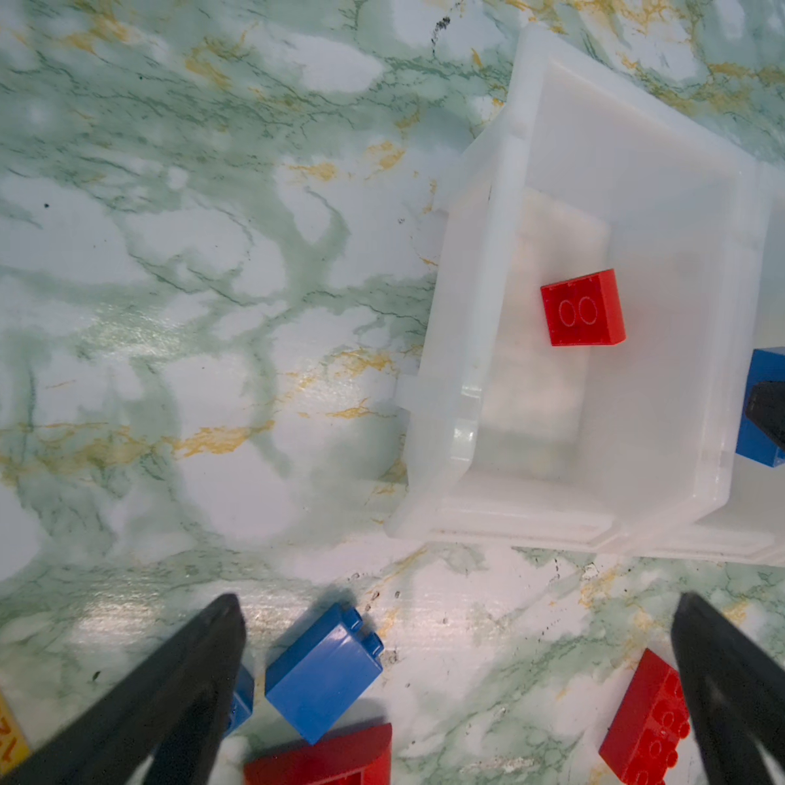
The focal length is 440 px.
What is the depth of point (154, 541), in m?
0.18
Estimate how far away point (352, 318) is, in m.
0.20
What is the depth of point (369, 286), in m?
0.21
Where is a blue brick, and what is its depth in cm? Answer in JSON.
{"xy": [326, 668], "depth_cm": 18.8}
